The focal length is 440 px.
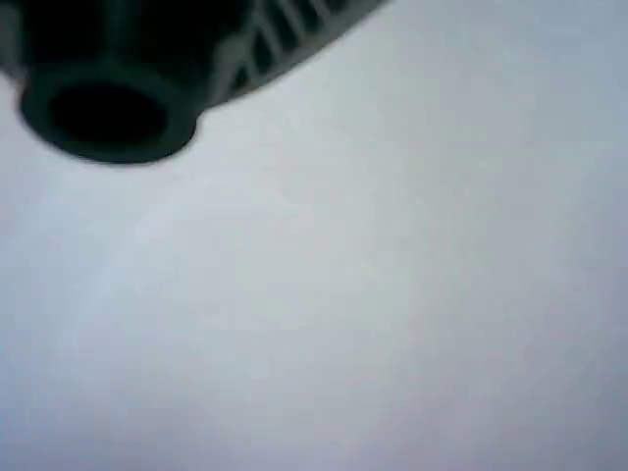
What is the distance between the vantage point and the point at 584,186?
19.1cm

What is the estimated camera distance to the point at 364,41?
6.73 inches

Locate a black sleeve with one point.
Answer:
(105, 111)

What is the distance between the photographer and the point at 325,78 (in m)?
0.177

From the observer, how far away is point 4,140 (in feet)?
0.629

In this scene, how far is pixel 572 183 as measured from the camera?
0.625ft

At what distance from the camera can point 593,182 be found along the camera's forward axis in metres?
0.190
